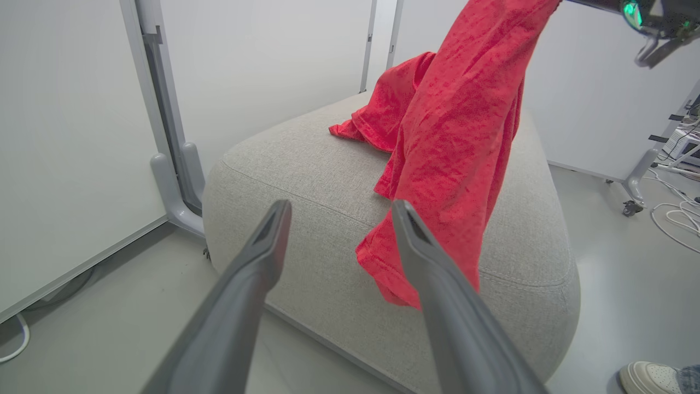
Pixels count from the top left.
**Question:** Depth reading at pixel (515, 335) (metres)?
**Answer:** 0.263 m

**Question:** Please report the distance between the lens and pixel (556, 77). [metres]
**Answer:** 1.089 m

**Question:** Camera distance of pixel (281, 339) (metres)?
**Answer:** 0.522 m

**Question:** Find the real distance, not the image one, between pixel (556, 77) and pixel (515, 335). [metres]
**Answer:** 1.243 m

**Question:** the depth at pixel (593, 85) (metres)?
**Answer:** 1.051 m

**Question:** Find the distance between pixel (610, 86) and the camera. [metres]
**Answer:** 1.029 m

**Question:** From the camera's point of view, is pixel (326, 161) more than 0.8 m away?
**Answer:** no

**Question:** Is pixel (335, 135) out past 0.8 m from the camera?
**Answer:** no

